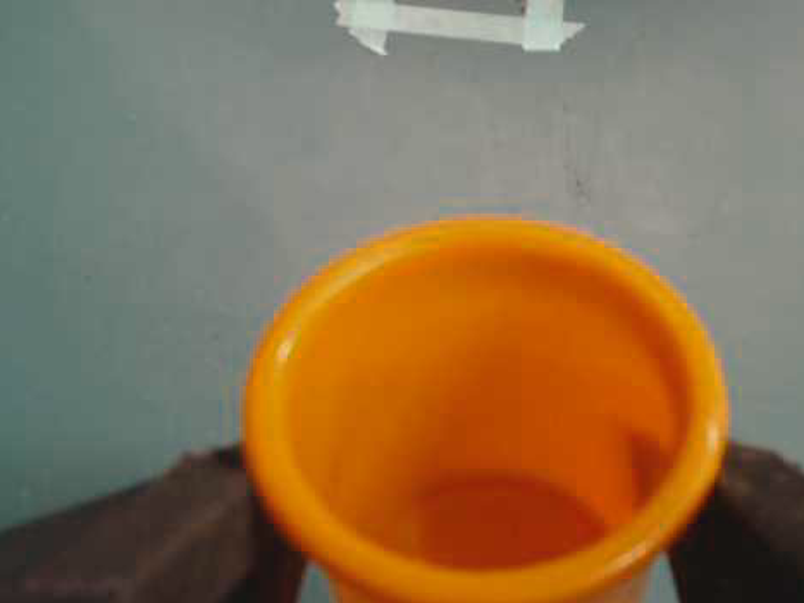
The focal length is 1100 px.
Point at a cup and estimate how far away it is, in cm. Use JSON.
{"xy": [488, 400], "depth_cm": 15.8}
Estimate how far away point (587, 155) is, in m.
0.319
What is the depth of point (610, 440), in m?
0.154
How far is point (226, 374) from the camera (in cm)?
28.0
